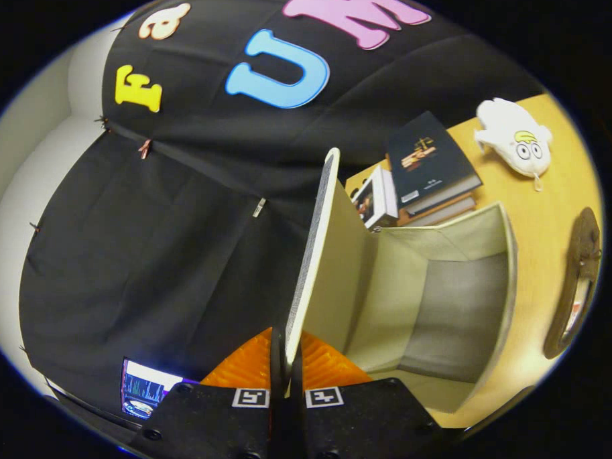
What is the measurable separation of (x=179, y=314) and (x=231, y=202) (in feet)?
2.042

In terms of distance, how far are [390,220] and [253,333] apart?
2.682 ft

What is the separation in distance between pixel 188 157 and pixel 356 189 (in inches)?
28.94

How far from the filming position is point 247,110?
2.085 feet

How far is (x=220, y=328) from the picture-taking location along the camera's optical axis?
0.809 metres

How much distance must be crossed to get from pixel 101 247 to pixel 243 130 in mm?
810

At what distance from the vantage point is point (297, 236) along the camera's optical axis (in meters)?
1.082

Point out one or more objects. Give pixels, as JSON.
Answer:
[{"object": "brown shoe", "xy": [579, 285]}, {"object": "white plush toy", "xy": [515, 138]}, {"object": "wooden table", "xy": [543, 232]}, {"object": "lit screen", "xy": [143, 390]}, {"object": "beige fabric storage box", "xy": [506, 285]}]

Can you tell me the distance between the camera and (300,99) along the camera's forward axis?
22.75 inches

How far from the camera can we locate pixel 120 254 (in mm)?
666

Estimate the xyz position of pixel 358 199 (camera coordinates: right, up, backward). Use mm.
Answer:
(152, 99, -612)

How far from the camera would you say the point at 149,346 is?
2.074 ft

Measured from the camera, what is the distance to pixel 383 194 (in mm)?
454

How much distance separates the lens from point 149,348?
630 mm

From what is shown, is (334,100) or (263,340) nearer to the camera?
(263,340)

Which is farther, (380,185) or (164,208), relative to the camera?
(164,208)

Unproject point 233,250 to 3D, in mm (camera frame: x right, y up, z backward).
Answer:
(-316, -103, -922)

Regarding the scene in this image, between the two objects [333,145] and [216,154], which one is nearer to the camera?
[333,145]
